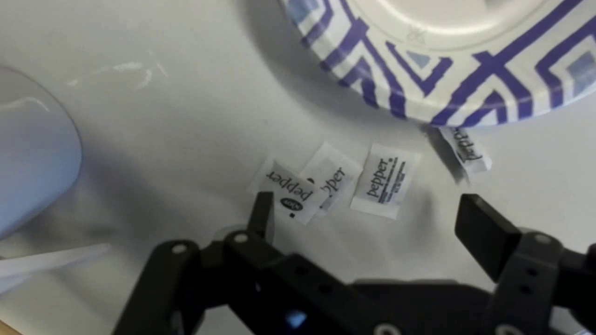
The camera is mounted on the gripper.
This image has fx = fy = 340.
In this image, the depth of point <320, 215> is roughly 188 mm.
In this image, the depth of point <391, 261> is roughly 200 mm.
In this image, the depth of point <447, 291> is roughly 92 mm.
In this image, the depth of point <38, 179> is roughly 144 mm.
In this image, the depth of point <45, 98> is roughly 160 mm.
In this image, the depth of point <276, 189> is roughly 182 mm.
